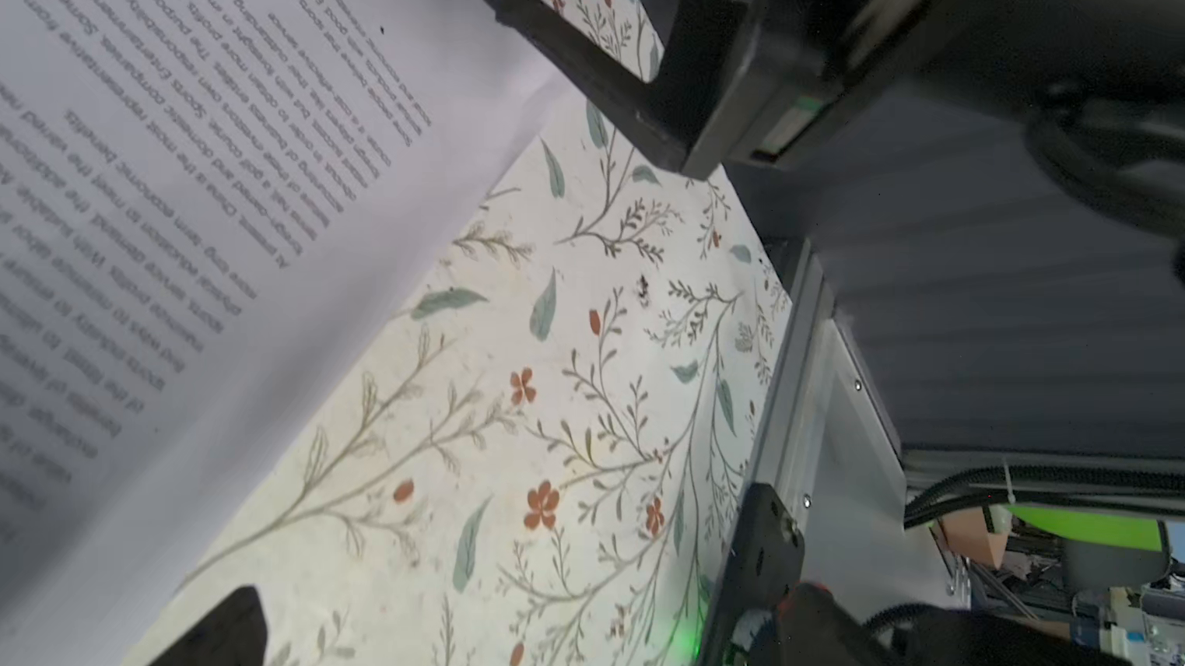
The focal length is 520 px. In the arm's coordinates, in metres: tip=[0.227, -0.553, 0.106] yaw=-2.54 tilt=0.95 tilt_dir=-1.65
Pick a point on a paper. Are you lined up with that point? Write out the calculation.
Paper: pixel (155, 103)
Going straight down, the gripper lands at: (329, 548)
Error right in the image ≈ -0.058 m
Error up in the image ≈ 0.112 m
Image right, in the arm's axes = (cos(yaw), sin(yaw)) = (cos(-2.54), sin(-2.54)) = (-0.824, -0.566)
Image up, in the arm's axes = (-sin(yaw), cos(yaw)) = (0.566, -0.824)
Move = error right * image right + error up * image up = -0.058 * (-0.824, -0.566) + 0.112 * (0.566, -0.824) = (0.111, -0.059) m
New position = tip + move = (0.227, -0.553) + (0.111, -0.059) = (0.338, -0.612) m
Distance to move = sqrt(0.111^2 + (-0.059)^2) = 0.126 m
Lined up (within 0.02 m)? 0.126 >= 0.02, so no
